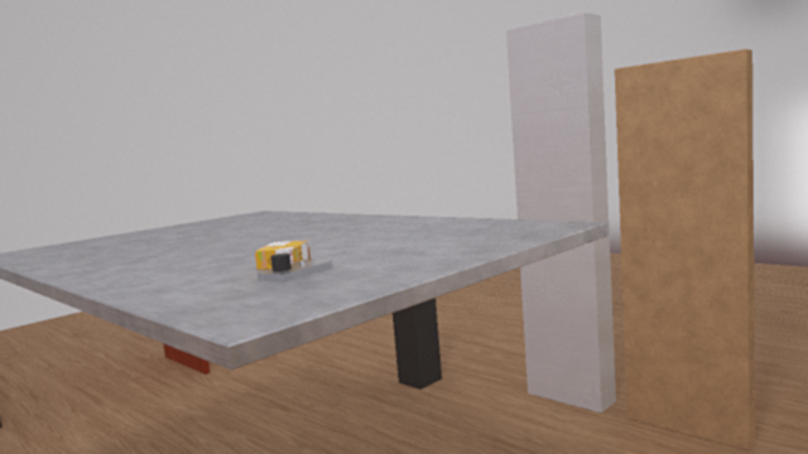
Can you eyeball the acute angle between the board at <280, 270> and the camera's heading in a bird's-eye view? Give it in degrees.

38

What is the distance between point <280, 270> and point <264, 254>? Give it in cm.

11

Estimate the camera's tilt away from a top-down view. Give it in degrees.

82

